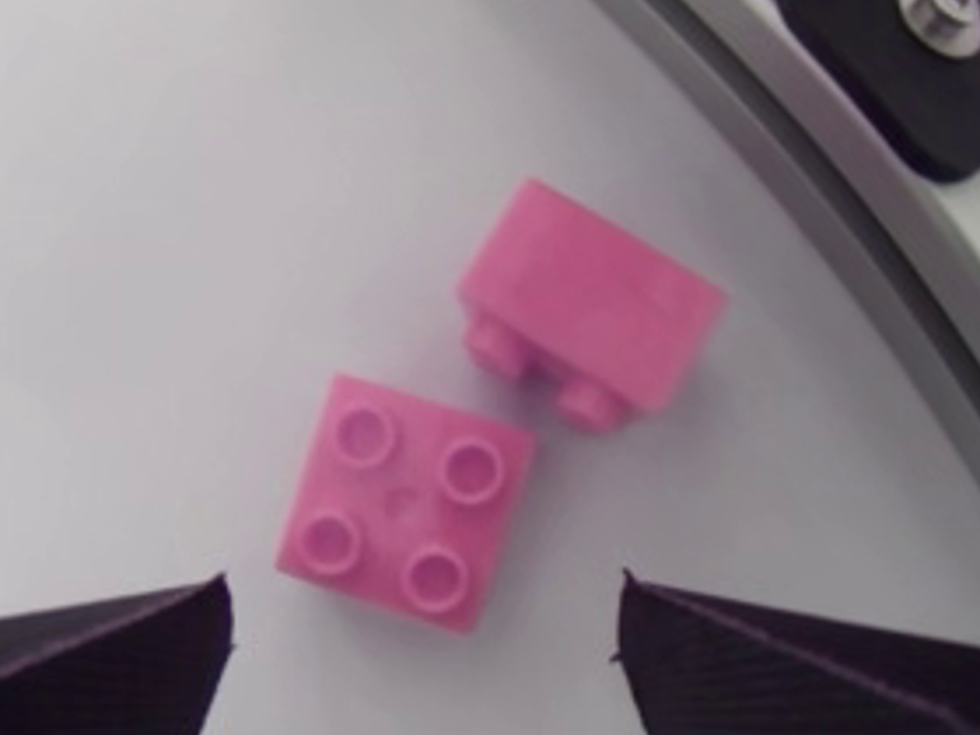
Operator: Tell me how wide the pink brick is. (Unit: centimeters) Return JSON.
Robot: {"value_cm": 3.2}
